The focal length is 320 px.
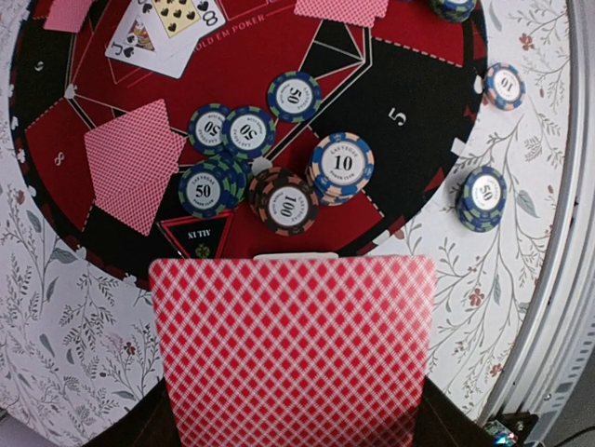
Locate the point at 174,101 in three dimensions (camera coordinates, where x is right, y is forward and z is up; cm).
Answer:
(-9.6, 22.8, 9.3)

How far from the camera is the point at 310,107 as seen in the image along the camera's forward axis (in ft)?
0.725

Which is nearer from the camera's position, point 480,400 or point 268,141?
point 268,141

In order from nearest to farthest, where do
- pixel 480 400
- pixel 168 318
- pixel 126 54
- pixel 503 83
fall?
pixel 168 318 → pixel 503 83 → pixel 126 54 → pixel 480 400

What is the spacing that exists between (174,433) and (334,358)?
0.049m

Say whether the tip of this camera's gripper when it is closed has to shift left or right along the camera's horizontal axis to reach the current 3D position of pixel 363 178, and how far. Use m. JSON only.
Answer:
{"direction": "right", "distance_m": 0.043}

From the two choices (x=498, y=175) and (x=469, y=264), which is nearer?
(x=498, y=175)

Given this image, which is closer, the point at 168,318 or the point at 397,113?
the point at 168,318

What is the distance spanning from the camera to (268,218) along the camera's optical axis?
21.3 centimetres

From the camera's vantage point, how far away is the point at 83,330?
0.878ft

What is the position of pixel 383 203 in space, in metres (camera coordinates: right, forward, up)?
(0.066, 0.231, 0.012)

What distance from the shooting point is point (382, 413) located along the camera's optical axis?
0.219ft

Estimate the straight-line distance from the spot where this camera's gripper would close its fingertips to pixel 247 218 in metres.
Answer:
0.157

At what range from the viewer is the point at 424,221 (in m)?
0.233

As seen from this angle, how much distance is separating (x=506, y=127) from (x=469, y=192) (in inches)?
2.95

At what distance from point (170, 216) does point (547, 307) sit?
14.14 inches

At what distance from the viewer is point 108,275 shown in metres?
0.256

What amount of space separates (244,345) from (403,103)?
213 millimetres

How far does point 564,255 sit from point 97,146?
1.457 feet

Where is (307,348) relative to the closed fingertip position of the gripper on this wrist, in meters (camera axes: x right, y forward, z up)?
(0.002, -0.028, 0.024)

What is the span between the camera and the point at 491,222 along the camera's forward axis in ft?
0.694

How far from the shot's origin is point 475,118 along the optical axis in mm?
217

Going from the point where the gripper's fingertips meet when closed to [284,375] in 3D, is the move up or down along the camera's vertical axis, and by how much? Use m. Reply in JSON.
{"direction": "up", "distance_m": 0.016}

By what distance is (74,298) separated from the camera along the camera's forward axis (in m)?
0.263

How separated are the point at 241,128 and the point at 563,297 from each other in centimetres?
34.2

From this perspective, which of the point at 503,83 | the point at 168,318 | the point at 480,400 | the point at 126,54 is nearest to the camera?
the point at 168,318

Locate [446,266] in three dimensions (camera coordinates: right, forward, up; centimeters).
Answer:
(12.3, 23.6, -3.9)
